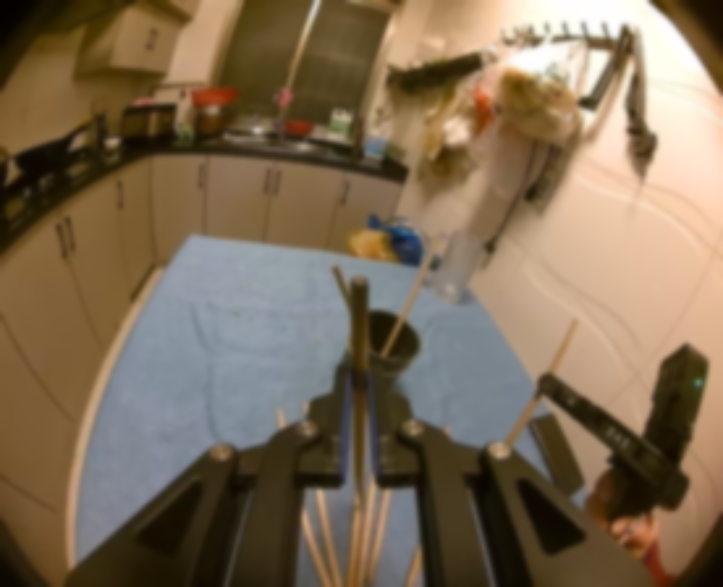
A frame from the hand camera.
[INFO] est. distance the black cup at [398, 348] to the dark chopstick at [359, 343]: 0.248 m
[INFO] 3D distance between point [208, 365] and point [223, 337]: 0.053 m
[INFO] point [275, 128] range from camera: 1.496 m
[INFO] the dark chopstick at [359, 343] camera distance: 0.106 m
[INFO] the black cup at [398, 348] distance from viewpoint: 0.346 m
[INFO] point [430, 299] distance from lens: 0.598 m
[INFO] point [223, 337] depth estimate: 0.357 m
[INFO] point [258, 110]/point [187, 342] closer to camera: Point [187, 342]
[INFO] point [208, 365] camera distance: 0.314 m
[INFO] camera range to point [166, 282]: 0.398 m
